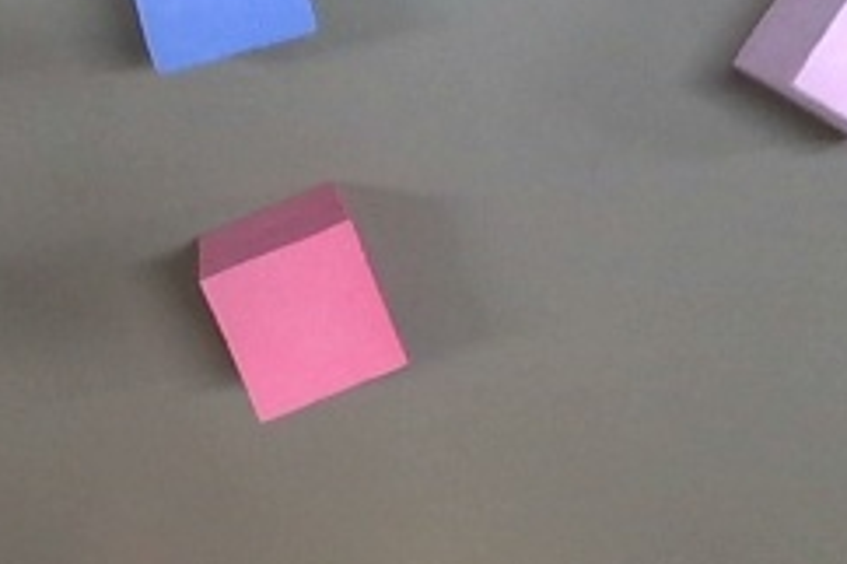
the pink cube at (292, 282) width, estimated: 5.8 centimeters
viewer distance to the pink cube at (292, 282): 48.8 centimeters
